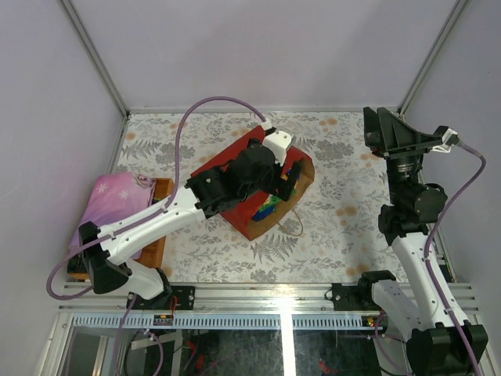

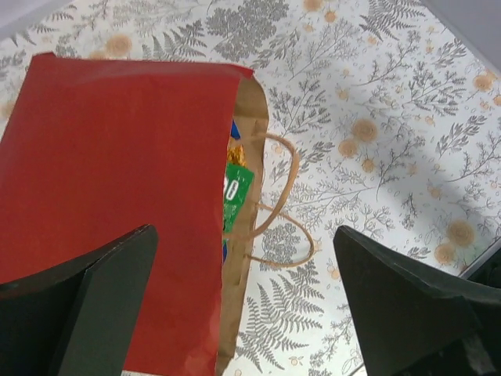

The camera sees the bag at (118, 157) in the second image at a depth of 27.5 cm.
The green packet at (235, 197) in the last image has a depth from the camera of 34.9 cm.
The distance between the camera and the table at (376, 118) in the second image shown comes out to 47.2 cm.
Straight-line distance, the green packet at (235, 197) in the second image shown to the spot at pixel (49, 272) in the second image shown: 26.4 cm.
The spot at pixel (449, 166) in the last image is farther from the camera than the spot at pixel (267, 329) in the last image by 6.1 cm.
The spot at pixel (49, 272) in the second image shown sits 8.9 cm from the camera.
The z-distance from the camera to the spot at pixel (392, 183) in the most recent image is 44.9 cm.
